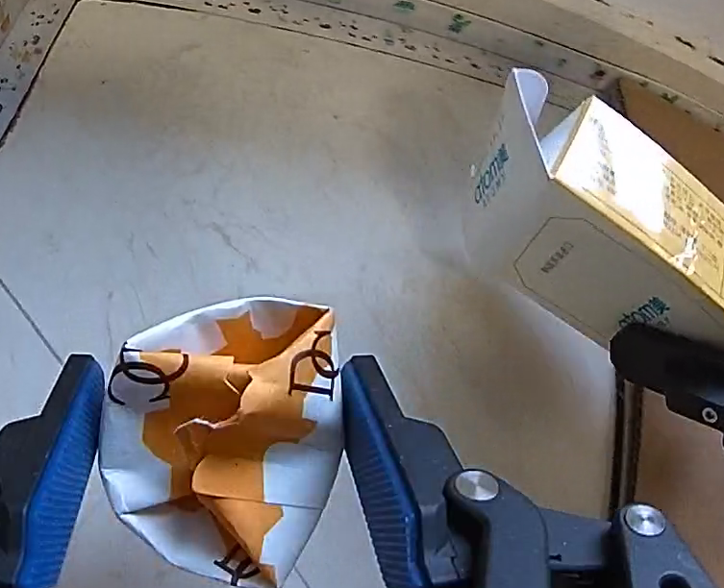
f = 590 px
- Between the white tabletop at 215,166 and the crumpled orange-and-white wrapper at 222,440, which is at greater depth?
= white tabletop
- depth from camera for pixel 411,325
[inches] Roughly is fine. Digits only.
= 8
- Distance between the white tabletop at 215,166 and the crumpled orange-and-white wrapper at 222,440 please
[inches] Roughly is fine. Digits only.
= 5
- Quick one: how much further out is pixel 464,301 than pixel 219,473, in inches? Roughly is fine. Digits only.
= 4
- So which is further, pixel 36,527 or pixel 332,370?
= pixel 332,370
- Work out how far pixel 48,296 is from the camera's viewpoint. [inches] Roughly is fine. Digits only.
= 6
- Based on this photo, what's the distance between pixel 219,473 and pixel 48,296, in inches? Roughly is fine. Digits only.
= 4
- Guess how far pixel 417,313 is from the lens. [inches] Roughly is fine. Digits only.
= 8
